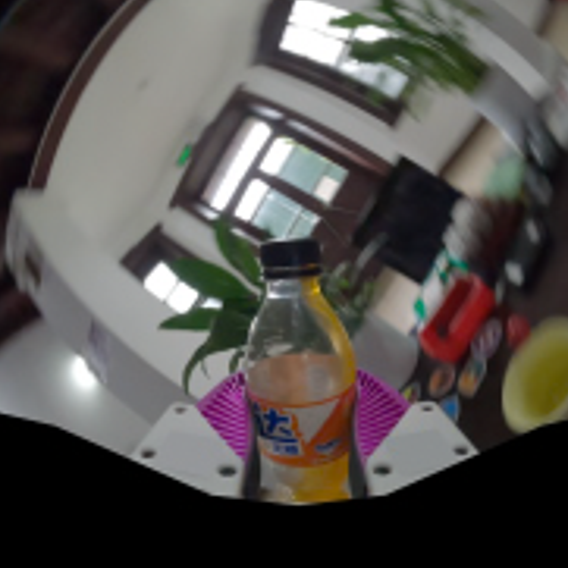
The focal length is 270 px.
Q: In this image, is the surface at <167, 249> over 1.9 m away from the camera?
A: yes
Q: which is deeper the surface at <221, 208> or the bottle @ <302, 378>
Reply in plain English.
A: Seen from the camera, of the surface at <221, 208> and the bottle @ <302, 378> the further one is the surface at <221, 208>.
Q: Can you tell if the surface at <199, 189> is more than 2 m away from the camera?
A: yes
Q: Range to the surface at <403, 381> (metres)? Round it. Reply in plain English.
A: The estimated depth of the surface at <403, 381> from the camera is 0.5 m.
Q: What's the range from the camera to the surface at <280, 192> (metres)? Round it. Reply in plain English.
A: The depth at the surface at <280, 192> is 3.6 m.
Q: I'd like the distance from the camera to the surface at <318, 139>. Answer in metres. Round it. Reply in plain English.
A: The surface at <318, 139> appears at a camera distance of 3.1 m.
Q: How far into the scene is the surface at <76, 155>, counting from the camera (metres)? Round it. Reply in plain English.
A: Relative to the camera, the surface at <76, 155> sits at a depth of 1.8 m.
